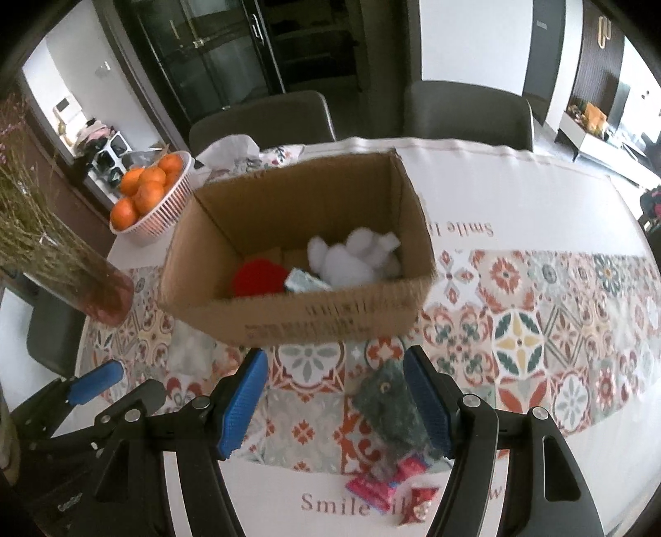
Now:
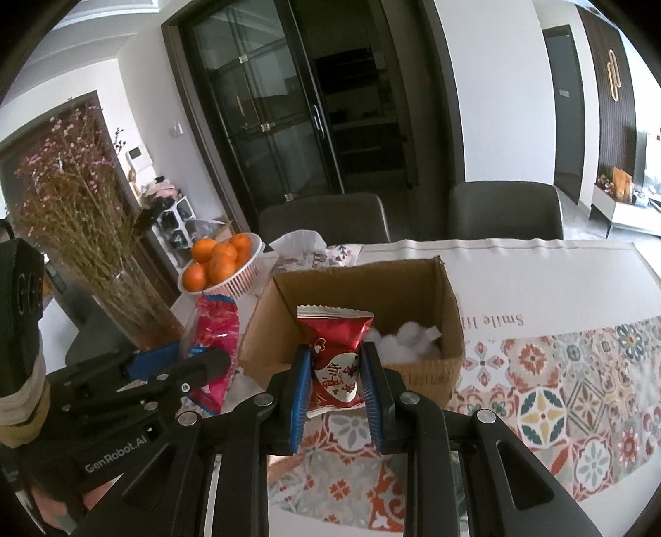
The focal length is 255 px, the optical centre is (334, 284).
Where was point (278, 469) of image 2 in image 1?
hidden
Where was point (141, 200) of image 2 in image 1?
[74, 150]
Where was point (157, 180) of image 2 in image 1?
[88, 124]
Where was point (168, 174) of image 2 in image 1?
[98, 115]
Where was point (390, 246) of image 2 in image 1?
[336, 145]
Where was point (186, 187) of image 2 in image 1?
[119, 123]
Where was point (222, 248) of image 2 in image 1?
[148, 174]
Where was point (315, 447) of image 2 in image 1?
[270, 386]
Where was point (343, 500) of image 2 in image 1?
[309, 444]
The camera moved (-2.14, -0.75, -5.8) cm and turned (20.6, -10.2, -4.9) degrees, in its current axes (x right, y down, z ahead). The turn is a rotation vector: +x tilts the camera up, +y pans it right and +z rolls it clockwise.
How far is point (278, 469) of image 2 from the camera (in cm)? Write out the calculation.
Same point in image 1: hidden, so can't triangulate
Depth ~ 25.3 cm
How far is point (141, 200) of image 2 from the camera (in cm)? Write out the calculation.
Same point in image 1: (74, 150)
Lens distortion: too large to triangulate
Depth ~ 144.0 cm
